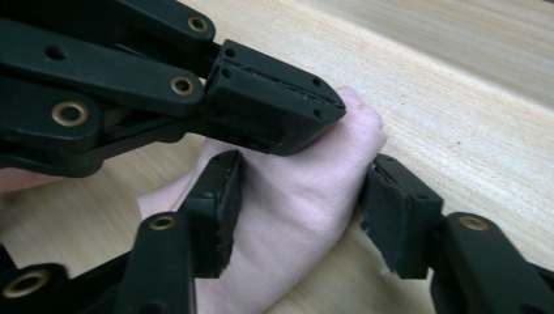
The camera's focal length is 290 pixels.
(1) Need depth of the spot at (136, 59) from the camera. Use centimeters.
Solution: 6.1 centimeters.
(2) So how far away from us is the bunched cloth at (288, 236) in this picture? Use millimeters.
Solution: 84 millimeters.
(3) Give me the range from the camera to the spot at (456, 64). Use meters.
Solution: 0.117 meters.
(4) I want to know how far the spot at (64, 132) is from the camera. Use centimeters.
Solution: 5.0 centimeters.
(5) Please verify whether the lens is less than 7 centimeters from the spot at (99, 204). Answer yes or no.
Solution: No.
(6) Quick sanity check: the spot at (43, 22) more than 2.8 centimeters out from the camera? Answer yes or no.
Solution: Yes.
